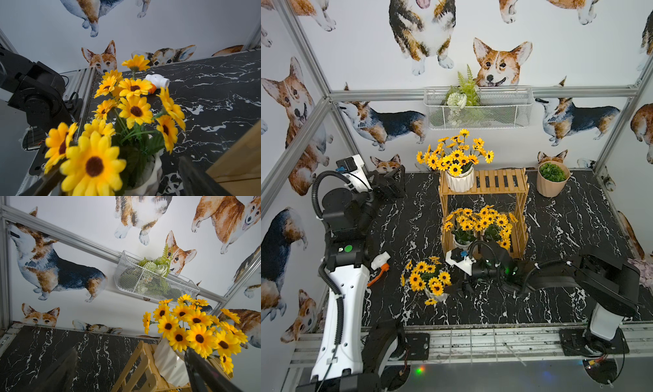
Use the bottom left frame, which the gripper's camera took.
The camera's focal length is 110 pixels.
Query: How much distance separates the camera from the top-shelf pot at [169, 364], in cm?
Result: 23.3 cm
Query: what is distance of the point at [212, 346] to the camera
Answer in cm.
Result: 15.2 cm
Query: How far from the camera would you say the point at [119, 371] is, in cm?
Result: 50.5 cm
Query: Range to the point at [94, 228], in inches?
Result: 16.1 in
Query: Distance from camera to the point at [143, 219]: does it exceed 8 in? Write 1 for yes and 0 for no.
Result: 1
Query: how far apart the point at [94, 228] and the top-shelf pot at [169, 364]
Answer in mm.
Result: 466 mm
